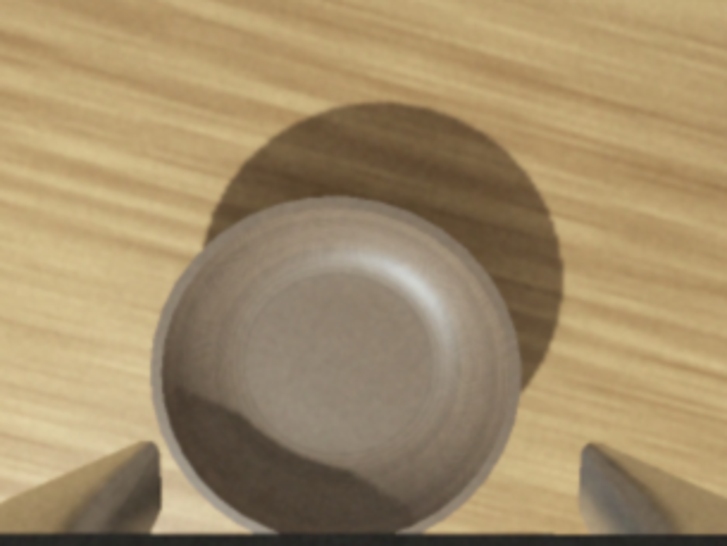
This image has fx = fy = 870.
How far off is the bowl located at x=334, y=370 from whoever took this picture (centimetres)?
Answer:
Approx. 24.3 cm
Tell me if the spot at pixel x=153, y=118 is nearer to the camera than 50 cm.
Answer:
Yep
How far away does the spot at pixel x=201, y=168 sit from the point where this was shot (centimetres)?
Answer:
Approx. 23.7 cm
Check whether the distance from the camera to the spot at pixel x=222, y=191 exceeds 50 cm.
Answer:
Nope
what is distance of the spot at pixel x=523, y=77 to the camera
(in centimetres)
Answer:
Approx. 23.1 cm
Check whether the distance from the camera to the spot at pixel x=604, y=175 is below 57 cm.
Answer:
Yep
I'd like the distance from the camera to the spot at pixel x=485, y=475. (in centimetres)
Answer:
Approx. 23.2 cm
